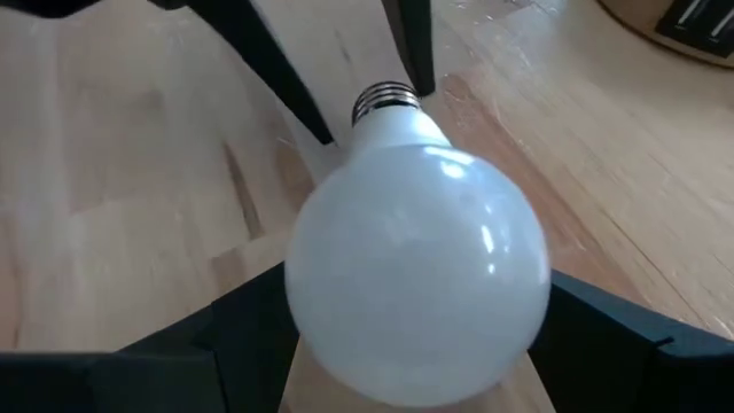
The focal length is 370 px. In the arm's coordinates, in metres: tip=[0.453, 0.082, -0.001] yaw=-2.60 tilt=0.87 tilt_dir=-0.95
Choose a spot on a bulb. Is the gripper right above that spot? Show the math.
Bulb: at (419, 270)
Spot straight below the gripper: (409, 270)
Gap right in the image ≈ 0.001 m
Gap up in the image ≈ -0.016 m
Image right, in the arm's axes = (cos(yaw), sin(yaw)) = (cos(-2.60), sin(-2.60)) = (-0.857, -0.516)
Image up, in the arm's axes = (-sin(yaw), cos(yaw)) = (0.516, -0.857)
Move = gap right * image right + gap up * image up = 0.001 * (-0.857, -0.516) + (-0.016) * (0.516, -0.857) = (-0.009, 0.013) m
New position = tip + move = (0.453, 0.082) + (-0.009, 0.013) = (0.444, 0.095) m
Length of the move = sqrt((-0.009)^2 + 0.013^2) = 0.016 m
Lined up (within 0.02 m)? 0.016 < 0.02, so yes
